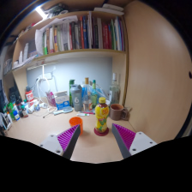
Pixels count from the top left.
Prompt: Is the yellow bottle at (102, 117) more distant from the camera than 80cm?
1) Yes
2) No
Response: 2

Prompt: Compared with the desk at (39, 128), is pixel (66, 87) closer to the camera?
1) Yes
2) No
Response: 2

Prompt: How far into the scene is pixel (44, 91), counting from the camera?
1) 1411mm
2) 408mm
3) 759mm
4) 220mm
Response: 3

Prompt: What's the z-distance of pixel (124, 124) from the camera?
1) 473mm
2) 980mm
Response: 1

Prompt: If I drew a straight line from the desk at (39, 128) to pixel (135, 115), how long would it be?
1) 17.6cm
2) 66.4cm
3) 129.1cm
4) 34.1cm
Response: 2

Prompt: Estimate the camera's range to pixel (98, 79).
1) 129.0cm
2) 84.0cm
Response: 2

